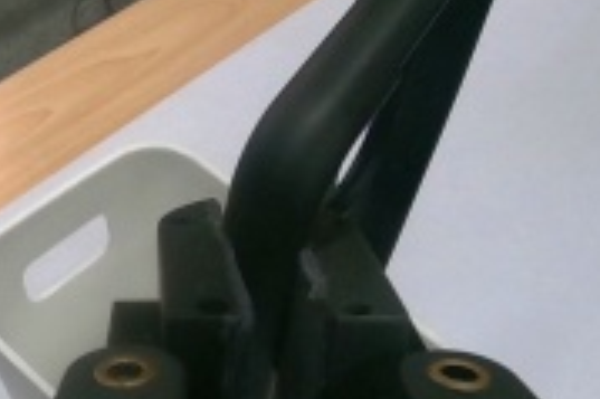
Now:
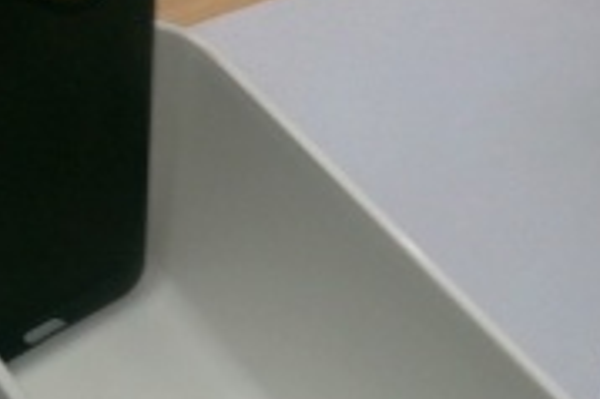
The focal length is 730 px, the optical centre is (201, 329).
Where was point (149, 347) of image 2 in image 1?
hidden
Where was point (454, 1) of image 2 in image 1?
hidden
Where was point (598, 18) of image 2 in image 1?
out of view
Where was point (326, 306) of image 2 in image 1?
hidden
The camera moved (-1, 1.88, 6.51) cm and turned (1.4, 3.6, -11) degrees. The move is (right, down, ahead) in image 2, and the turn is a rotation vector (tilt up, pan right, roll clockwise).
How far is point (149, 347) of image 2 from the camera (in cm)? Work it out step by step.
Match in image 1: hidden, so can't triangulate
Estimated depth ≈ 24.7 cm
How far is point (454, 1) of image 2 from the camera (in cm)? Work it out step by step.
Match in image 1: hidden, so can't triangulate
Estimated depth ≈ 40.6 cm
